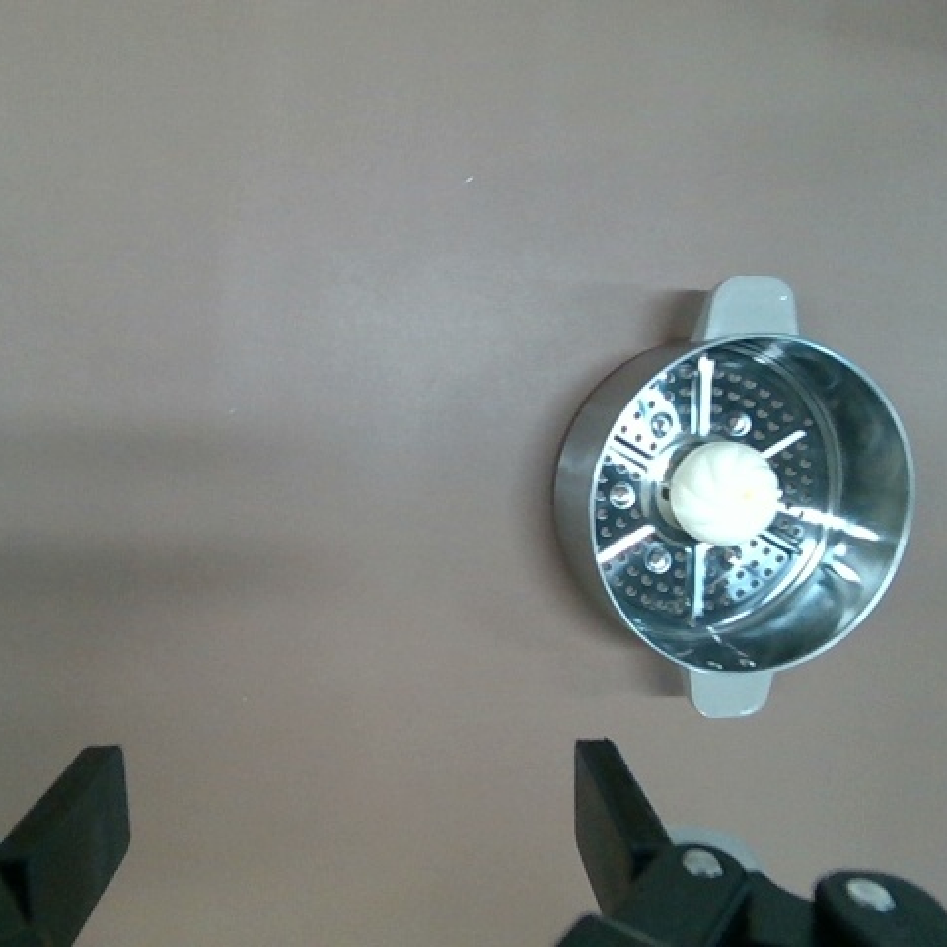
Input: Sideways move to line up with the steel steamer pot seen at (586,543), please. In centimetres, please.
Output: 13.8 centimetres to the right.
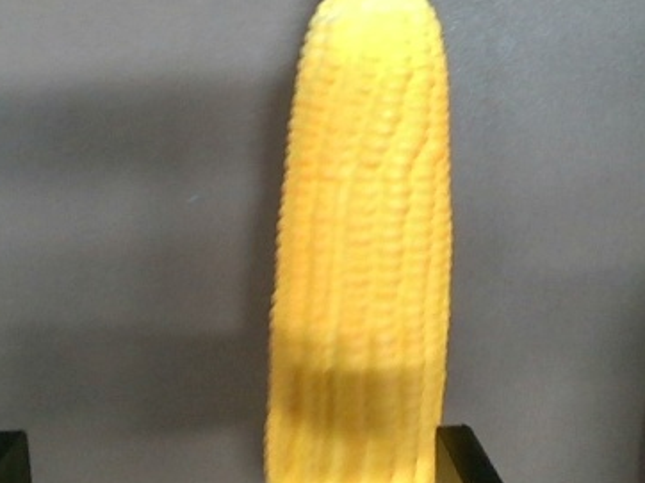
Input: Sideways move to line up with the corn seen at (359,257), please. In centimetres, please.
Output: 3.0 centimetres to the right.
